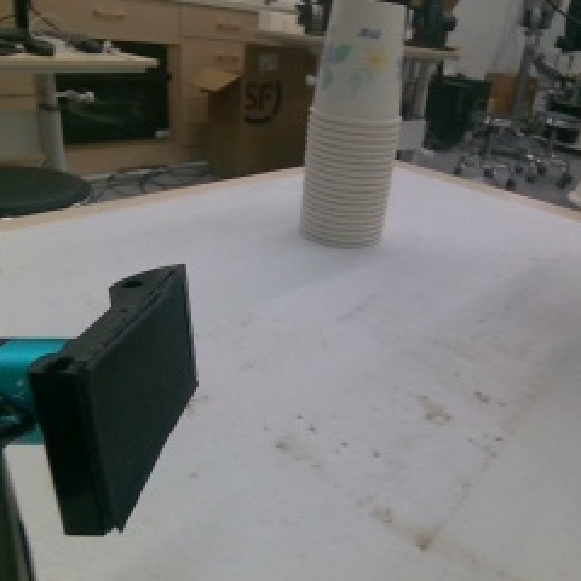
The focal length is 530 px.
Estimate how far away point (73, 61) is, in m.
1.364
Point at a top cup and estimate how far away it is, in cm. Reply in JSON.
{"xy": [364, 49], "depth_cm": 37.0}
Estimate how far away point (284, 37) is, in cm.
239.1
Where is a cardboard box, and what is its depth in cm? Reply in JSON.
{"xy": [260, 98], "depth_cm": 259.7}
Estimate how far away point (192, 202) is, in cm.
48.2
